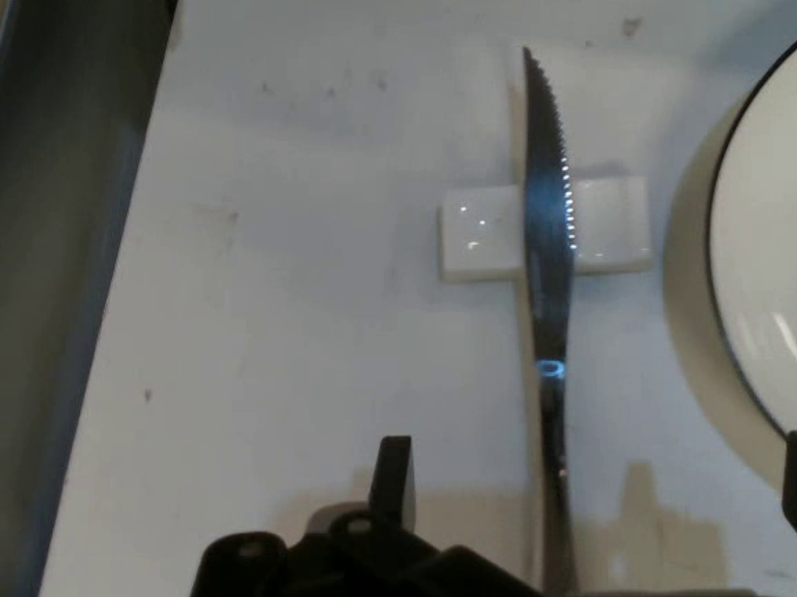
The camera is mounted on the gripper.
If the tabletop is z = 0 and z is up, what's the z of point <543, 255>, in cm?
1.5 centimetres
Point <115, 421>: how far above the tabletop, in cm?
0.0 centimetres
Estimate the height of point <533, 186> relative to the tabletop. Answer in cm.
1.6 centimetres
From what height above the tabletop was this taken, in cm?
30.6 centimetres
